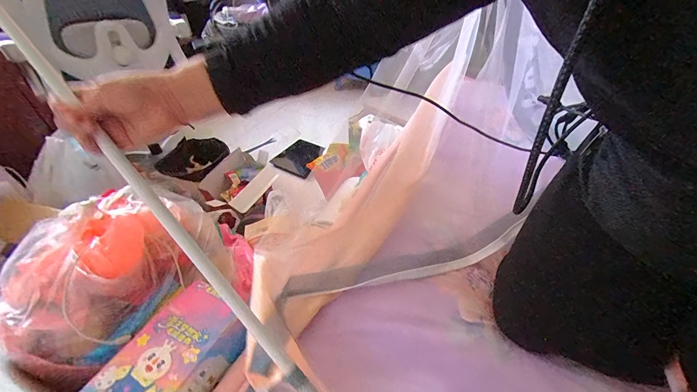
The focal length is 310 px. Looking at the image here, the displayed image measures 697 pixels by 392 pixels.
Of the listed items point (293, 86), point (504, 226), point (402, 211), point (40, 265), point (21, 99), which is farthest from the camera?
point (21, 99)

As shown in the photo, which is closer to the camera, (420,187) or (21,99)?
(420,187)

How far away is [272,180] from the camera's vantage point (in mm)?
1266

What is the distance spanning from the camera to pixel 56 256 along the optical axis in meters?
0.455

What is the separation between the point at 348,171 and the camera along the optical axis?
1205 mm

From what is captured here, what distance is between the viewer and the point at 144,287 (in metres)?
0.475

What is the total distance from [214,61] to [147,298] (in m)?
0.382

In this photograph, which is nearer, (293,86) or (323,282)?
(293,86)

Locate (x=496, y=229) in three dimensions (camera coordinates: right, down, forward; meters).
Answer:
(0.288, 0.065, 0.602)

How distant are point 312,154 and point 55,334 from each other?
4.710 ft

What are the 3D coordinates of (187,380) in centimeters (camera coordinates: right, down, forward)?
(-22.0, 25.1, 42.1)

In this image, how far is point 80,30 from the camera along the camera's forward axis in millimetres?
913

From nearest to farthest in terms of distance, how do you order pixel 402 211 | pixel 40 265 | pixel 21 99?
pixel 40 265 → pixel 402 211 → pixel 21 99

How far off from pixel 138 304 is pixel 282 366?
0.292 metres

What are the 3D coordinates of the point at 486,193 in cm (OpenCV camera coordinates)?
(31.4, -0.5, 70.0)

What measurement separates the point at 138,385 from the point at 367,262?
1.237ft

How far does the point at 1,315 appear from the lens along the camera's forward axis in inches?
16.46

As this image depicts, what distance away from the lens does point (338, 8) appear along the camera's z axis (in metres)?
0.323

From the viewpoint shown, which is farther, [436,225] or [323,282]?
[436,225]

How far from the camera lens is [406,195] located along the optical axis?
68.5 centimetres

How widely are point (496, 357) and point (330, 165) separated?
873 mm

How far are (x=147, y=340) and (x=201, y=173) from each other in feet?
2.600

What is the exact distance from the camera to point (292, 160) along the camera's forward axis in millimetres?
1707
